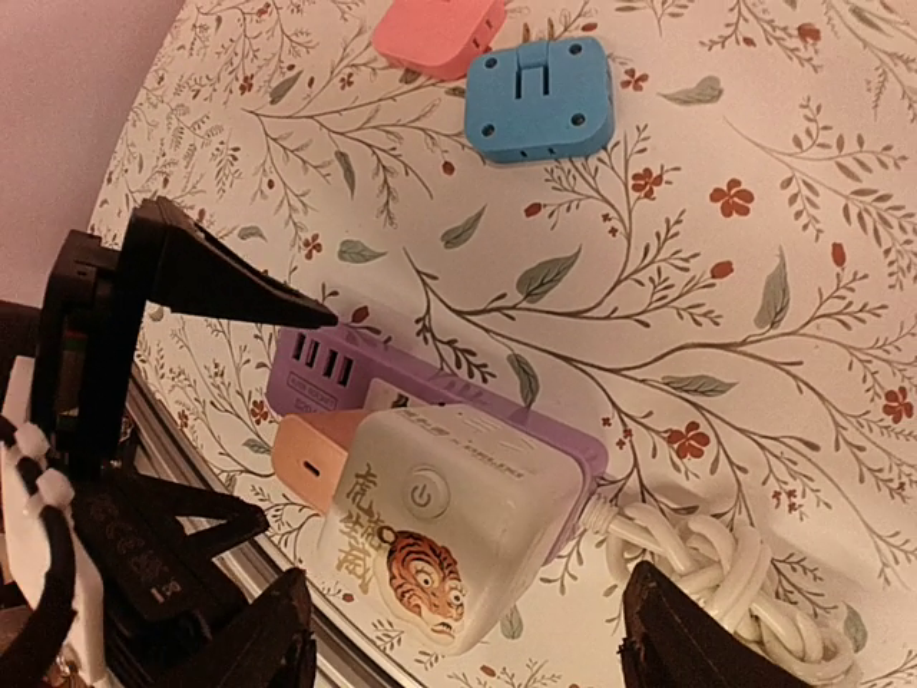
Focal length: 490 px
### Would the purple power strip survive a crop that discards everything to the left of the gripper?
[a] yes
[b] no
[b] no

### From the camera's view, to catch the blue plug before it topples sideways into the purple power strip, put the support on its left or right side?
[a] left
[b] right
[a] left

